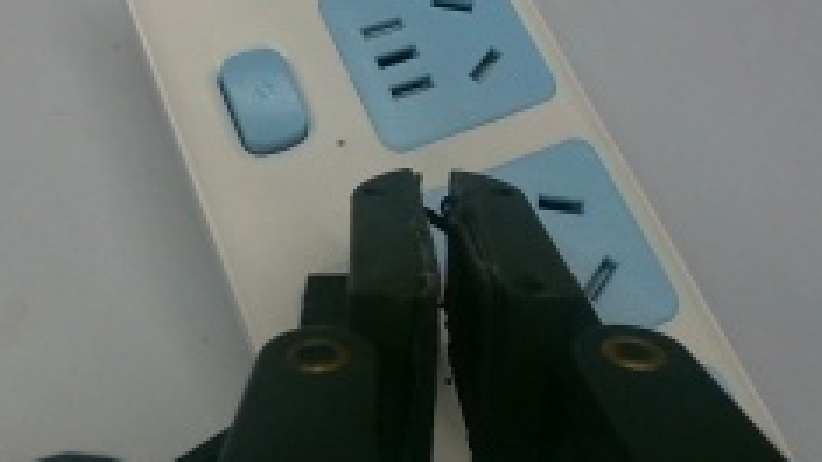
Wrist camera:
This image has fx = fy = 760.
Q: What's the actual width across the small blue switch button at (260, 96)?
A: 1.2 cm
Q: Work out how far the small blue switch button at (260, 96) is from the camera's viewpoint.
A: 12.7 cm
